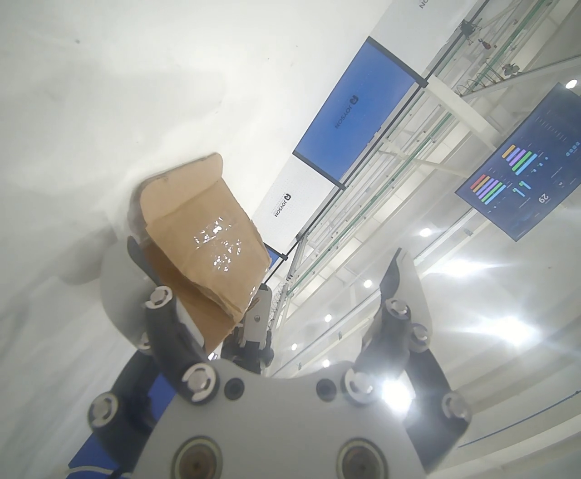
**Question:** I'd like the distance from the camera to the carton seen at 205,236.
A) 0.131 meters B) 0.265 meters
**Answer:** A

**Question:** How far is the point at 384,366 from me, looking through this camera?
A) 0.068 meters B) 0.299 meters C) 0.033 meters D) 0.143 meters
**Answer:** A

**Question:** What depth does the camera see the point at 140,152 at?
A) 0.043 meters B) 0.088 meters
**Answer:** B

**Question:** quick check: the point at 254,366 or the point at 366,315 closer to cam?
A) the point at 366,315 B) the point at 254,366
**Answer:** B

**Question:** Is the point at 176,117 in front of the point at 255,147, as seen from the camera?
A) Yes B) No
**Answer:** A

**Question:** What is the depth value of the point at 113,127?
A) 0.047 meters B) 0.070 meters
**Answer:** B

